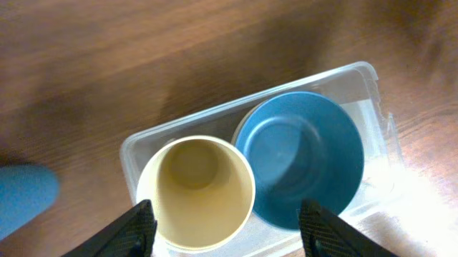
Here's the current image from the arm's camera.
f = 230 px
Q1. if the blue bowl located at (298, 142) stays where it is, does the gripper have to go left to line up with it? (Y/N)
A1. N.

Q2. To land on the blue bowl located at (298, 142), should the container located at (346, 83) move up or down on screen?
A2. Down.

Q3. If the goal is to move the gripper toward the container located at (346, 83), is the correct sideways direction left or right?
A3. Right.

